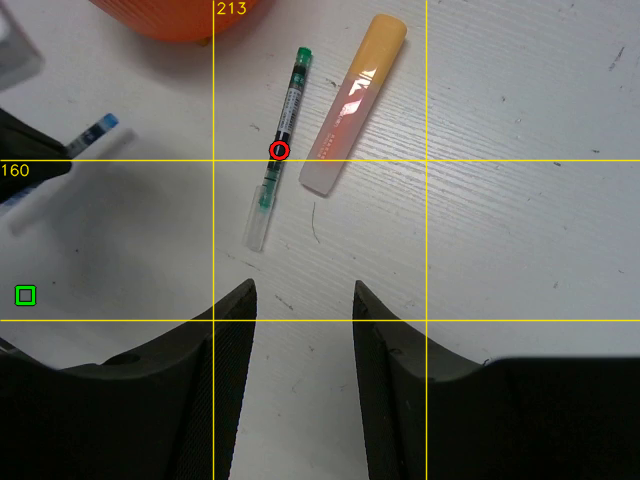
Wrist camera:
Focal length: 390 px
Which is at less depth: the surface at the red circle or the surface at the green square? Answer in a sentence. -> That's the surface at the red circle.
